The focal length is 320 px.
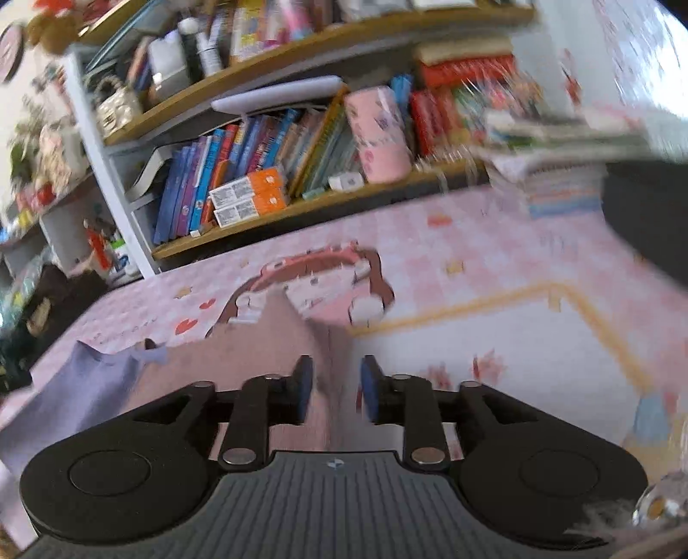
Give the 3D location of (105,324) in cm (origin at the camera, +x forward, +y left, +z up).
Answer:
(49.3, 42.8, -7.1)

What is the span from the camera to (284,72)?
1.748 ft

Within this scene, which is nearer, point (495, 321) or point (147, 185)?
point (495, 321)

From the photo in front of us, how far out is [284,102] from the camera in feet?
1.678

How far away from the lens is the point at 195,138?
64.4 cm

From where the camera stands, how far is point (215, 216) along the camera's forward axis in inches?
25.94

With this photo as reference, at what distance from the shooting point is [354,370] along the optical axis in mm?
226

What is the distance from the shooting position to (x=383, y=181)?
1.739ft

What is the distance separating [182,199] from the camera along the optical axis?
647mm

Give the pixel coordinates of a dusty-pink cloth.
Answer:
(267,340)

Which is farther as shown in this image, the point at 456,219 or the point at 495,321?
the point at 456,219

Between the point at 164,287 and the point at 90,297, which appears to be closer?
the point at 164,287

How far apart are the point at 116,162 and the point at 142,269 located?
26.4cm

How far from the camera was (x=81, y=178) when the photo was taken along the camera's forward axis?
0.580 metres

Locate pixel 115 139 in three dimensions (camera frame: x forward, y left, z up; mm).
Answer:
(518, 463, 313)

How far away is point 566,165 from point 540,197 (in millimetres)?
59

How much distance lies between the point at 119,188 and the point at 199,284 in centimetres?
32.9

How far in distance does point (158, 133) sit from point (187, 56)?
205 millimetres
